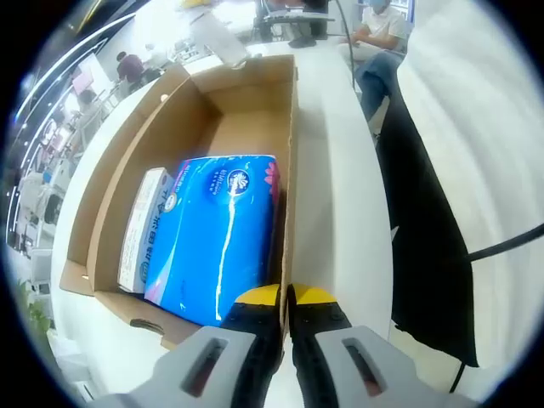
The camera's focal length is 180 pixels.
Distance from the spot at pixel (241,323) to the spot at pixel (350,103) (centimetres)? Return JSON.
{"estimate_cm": 31.0}

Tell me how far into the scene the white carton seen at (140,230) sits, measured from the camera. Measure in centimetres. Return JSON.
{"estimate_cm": 11.5}

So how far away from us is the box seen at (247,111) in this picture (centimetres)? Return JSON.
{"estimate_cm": 24.8}

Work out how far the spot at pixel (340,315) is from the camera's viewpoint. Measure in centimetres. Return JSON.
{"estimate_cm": 6.7}

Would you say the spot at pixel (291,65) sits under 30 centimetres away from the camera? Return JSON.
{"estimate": true}

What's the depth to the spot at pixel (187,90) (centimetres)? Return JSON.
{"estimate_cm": 18.3}

